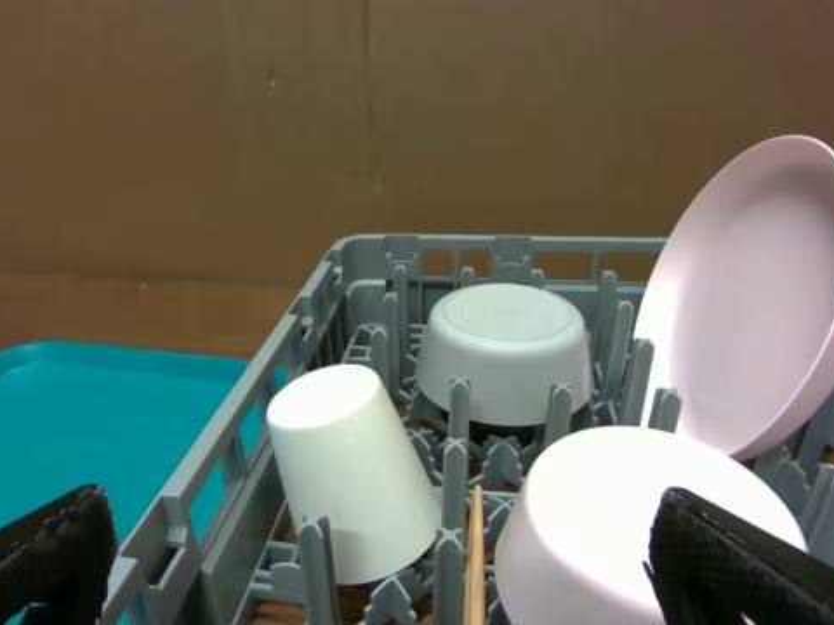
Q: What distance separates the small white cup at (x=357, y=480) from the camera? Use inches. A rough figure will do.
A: The camera is 10 in from the small white cup at (x=357, y=480).
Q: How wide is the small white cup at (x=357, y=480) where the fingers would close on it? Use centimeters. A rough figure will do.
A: I'd put it at 6 cm.
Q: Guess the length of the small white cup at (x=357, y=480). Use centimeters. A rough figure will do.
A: It's 10 cm long.
